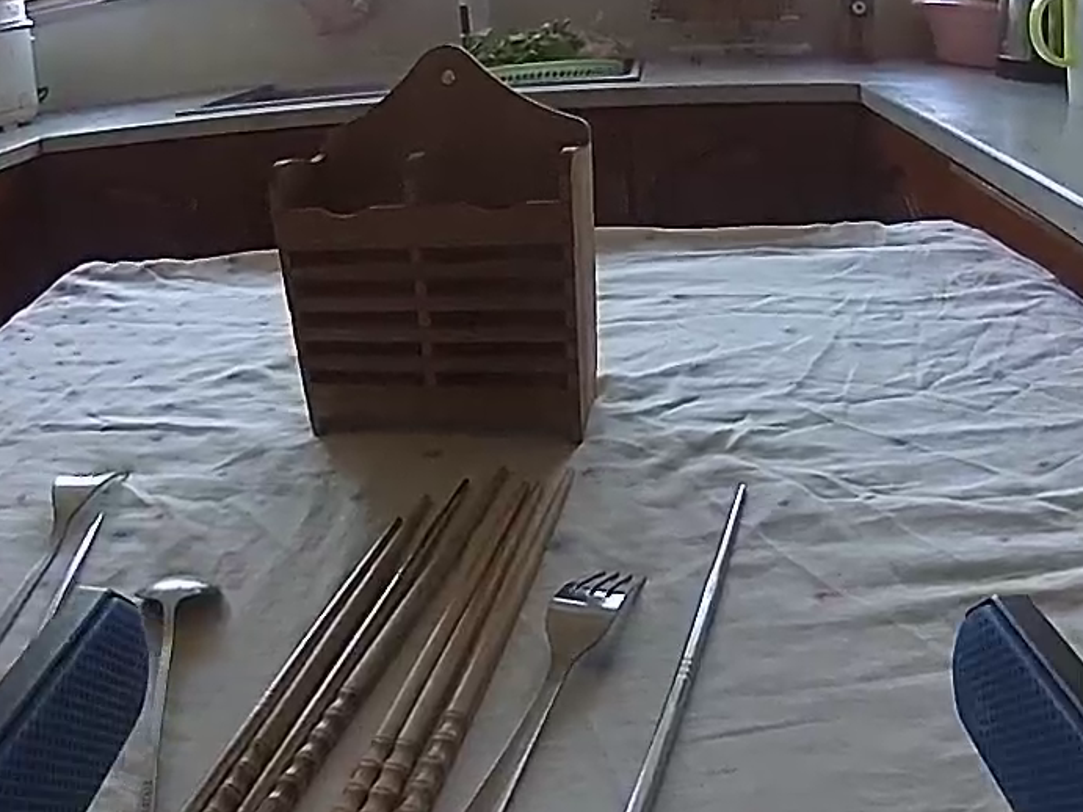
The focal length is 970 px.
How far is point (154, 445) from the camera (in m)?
0.473
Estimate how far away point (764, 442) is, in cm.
44.1
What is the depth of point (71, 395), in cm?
53.9
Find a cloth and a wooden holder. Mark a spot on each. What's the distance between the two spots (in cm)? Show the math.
Cloth: pixel (920, 433), depth ≈ 43.4 cm
Wooden holder: pixel (442, 287), depth ≈ 44.7 cm
Offset in the image plane ≈ 23.6 cm
Depth offset = 44.7 − 43.4 = 1.3 cm
Total distance = √(offset in the image plane² + depth offset²) = √(23.6² + 1.3²) = 23.6 cm
